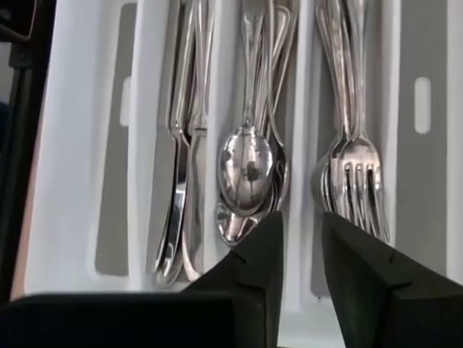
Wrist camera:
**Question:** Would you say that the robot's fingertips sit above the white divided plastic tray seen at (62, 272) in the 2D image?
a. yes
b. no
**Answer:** a.

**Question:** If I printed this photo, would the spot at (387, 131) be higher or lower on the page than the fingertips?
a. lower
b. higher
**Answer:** b.

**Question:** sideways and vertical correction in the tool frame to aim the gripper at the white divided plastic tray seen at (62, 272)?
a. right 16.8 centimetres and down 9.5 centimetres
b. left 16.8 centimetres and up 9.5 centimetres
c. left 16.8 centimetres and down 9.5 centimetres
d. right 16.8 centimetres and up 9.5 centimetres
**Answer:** c.

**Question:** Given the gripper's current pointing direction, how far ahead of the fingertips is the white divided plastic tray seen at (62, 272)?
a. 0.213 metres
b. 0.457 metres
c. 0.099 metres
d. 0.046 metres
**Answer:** c.

